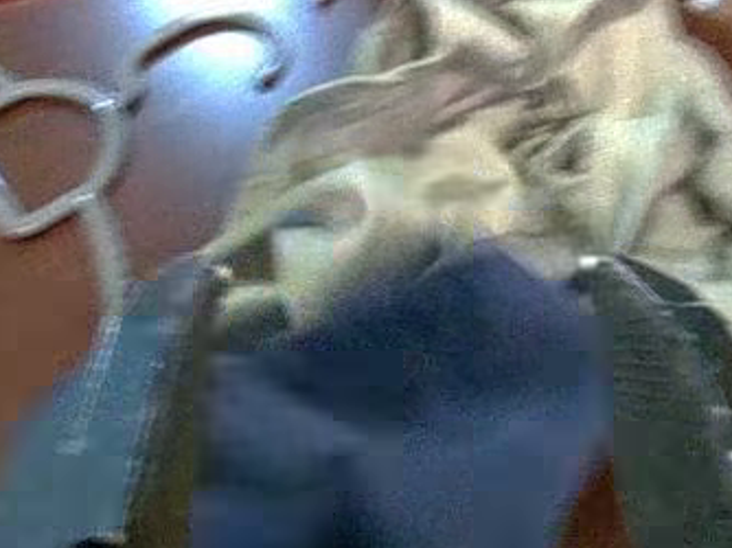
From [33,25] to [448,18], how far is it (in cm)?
20.6

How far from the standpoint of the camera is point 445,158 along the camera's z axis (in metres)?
0.288

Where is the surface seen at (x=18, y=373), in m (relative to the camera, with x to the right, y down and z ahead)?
(-0.111, 0.031, 0.288)

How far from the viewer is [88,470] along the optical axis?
0.072 meters

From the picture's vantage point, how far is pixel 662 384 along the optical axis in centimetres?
9.1

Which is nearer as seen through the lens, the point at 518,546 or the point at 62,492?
the point at 62,492

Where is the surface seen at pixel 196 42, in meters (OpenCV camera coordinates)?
(-0.074, -0.101, 0.382)

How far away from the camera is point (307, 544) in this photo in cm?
17.8

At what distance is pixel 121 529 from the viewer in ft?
0.223

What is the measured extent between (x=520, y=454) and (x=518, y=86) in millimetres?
168

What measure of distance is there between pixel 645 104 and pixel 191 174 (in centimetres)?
16.2

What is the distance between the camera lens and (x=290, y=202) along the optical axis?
0.283 metres

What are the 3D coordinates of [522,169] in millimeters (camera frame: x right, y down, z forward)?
(51, -34, 294)

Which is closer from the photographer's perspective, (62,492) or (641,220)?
(62,492)

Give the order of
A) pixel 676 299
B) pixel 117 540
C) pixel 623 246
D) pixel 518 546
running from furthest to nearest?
1. pixel 623 246
2. pixel 518 546
3. pixel 676 299
4. pixel 117 540

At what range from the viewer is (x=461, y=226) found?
0.276 m

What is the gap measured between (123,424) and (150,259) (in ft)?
0.803

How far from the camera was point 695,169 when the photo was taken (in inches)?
11.36

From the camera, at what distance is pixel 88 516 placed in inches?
2.71

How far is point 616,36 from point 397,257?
0.375 ft

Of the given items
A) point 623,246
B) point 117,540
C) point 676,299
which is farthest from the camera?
point 623,246

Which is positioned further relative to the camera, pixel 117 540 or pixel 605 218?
pixel 605 218

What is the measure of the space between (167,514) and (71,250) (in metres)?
0.251
